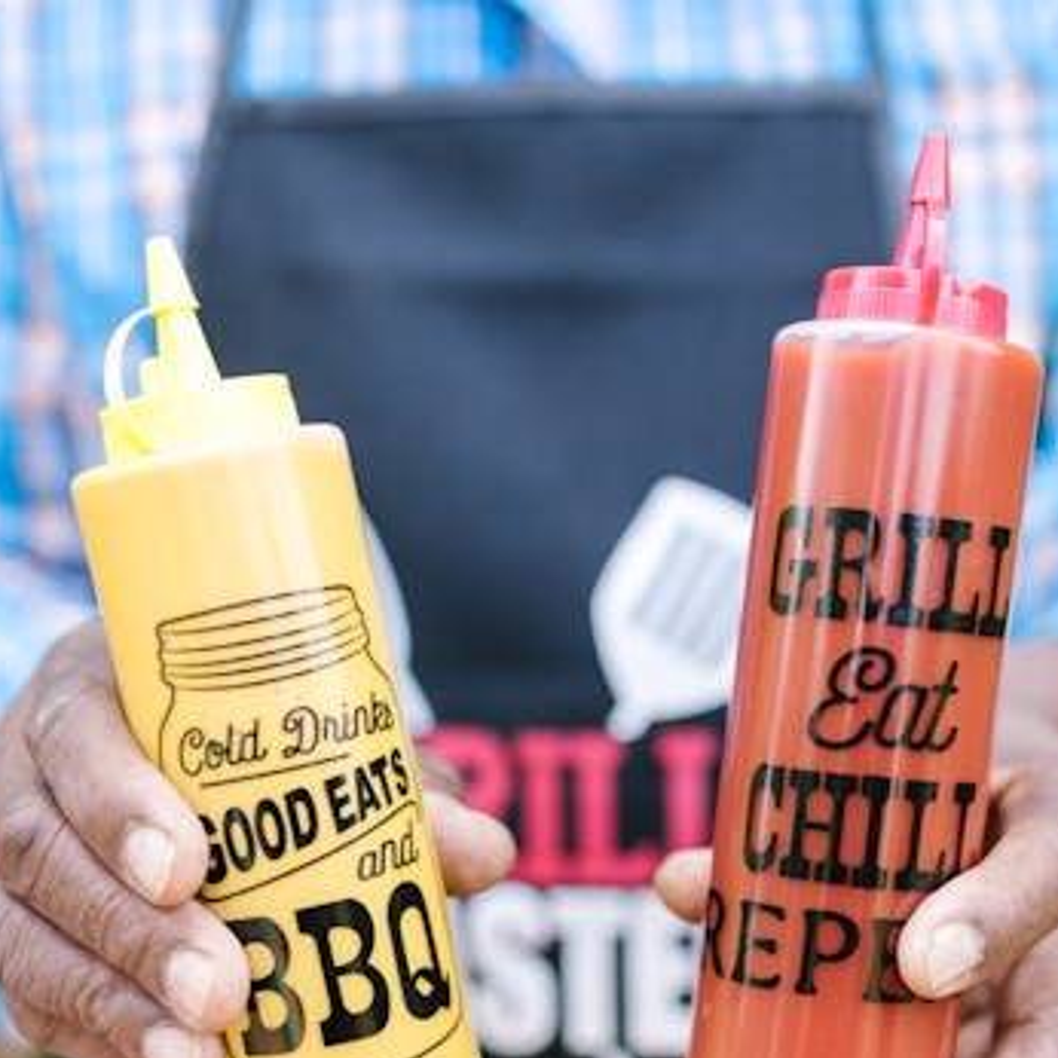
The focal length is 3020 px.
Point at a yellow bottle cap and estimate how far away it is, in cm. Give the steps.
Location: (181, 380)
Opposite edges: (148, 240), (218, 444)
Span in pixels = sqrt((218 - 148)^2 + (444 - 240)^2) = 216 px
Real span: about 4.3 cm
Depth = focal length * real span / span in pixels = 3020 * 4.3 / 216 = 60.1 cm
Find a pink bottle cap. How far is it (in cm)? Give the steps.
Location: (918, 267)
Opposite edges: (909, 322), (943, 136)
Span in pixels = sqrt((943 - 909)^2 + (322 - 136)^2) = 189 px
Real span: about 3.8 cm
Depth = focal length * real span / span in pixels = 3020 * 3.8 / 189 = 60.7 cm
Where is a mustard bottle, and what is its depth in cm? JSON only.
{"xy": [295, 799], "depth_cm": 61.2}
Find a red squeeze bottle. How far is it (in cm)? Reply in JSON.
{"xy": [863, 704], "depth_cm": 61.2}
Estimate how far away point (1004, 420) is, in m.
0.605
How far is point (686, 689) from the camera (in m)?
0.772
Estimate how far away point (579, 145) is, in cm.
77.4
